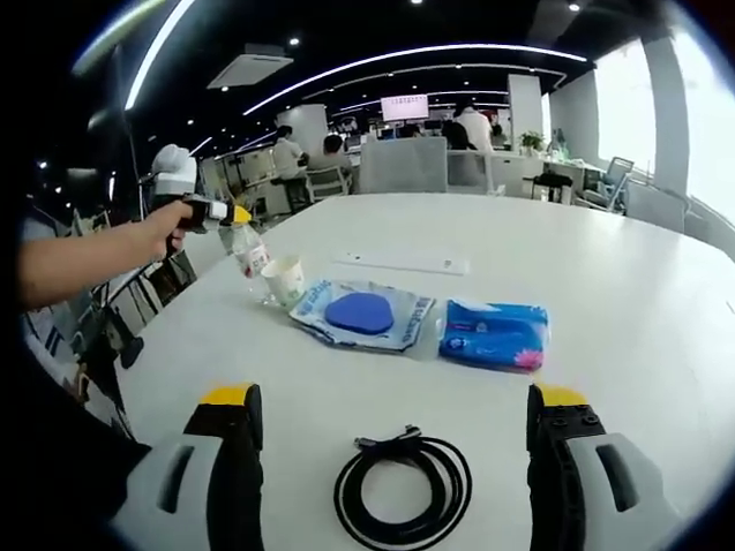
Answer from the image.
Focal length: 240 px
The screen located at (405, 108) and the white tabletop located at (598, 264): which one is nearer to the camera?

white tabletop

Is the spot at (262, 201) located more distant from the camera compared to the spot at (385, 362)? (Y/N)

Y

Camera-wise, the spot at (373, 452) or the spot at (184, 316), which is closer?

spot at (373, 452)

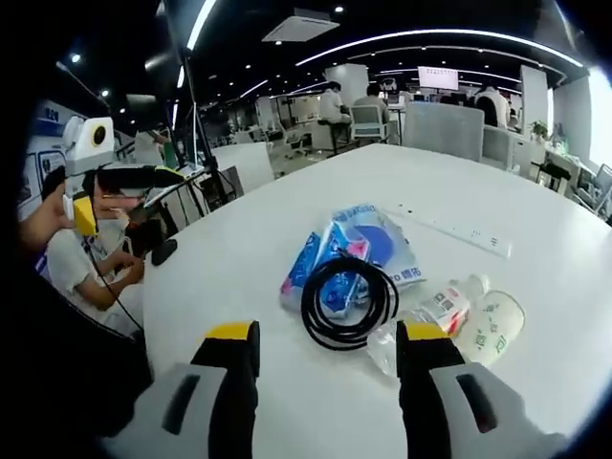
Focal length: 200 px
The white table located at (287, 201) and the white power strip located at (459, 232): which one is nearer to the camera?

white power strip

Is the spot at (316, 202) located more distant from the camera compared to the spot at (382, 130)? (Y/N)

N

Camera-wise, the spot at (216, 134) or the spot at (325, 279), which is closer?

spot at (325, 279)

